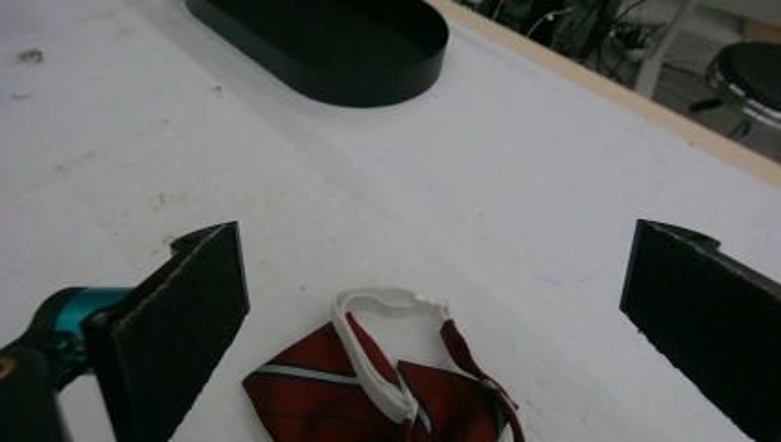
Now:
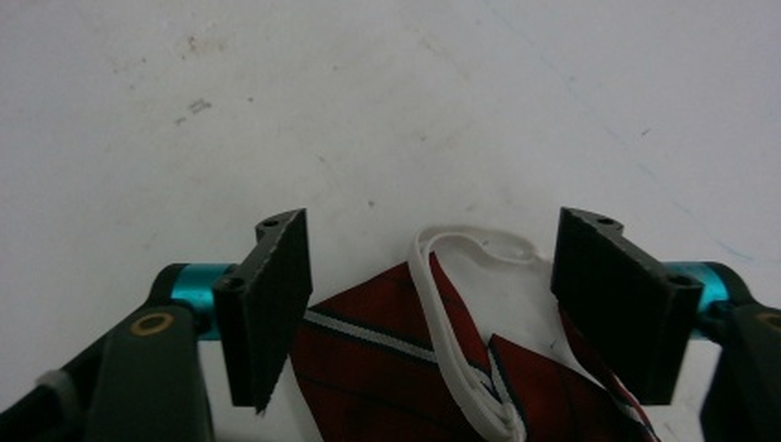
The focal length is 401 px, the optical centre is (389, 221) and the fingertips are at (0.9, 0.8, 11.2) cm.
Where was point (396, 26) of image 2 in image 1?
[308, 171]
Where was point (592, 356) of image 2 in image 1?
[463, 356]
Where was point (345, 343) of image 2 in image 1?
[291, 382]
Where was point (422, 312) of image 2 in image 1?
[344, 350]
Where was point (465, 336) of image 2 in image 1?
[377, 361]
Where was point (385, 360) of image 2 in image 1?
[323, 389]
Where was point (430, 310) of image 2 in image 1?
[349, 346]
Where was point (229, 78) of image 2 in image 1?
[191, 218]
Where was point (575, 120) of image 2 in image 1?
[435, 214]
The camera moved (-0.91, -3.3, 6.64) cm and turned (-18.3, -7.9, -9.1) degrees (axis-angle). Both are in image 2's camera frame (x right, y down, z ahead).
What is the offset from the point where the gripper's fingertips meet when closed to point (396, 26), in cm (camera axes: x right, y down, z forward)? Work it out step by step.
Same point in image 1: (308, 171)
Lens distortion: small
Corrected for the turn = (308, 171) rotated by (18.3, 7.9, 9.1) degrees = (380, 24)
Disparity in x = 380 - 396 = -16 px
Pixels from centre = 380 - 389 = -9 px
Depth = (focal length × move right - pixels from centre × move ahead) / disparity = (401 × (-0.91) - (-9) × 6.64) / (-16) = (-364.91 - (-59.76)) / (-16) = -305.15 / (-16) = 19.1 cm
Right of the camera = (x - centre x) × depth / focal length = (396 - 389) × 19.1 / 401 = 0.3 cm
Down from the camera = (y - centre y) × depth / focal length = (26 - 221) × 19.1 / 401 = -9.3 cm
Offset = (right, down, depth) - fingertips = (0.3, -9.3, 19.1) - (0.9, 0.8, 11.2) = (-0.6, -10.1, 7.9) cm
Would closing now pinch that exact spot? no
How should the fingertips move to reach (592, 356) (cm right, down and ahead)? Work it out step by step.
Same point in image 1: (463, 356)
Lens distortion: small
Corrected for the turn = (463, 356) rotated by (18.3, 7.9, 9.1) degrees = (504, 239)
Disparity in y = 239 - 356 = -117 px
Pixels from centre = 239 - 221 = 18 px
Depth = (focal length × move down - pixels from centre × move ahead) / disparity = (401 × (-3.3) - 18 × 6.64) / (-117) = (-1323.3 - 119.52) / (-117) = -1442.82 / (-117) = 12.3 cm
Right of the camera = (x - centre x) × depth / focal length = (592 - 389) × 12.3 / 401 = 6.2 cm
Down from the camera = (y - centre y) × depth / focal length = (356 - 221) × 12.3 / 401 = 4.1 cm
Offset = (right, down, depth) - fingertips = (6.2, 4.1, 12.3) - (0.9, 0.8, 11.2) = (5.3, 3.3, 1.1) cm
Would closing now pinch that exact spot? no
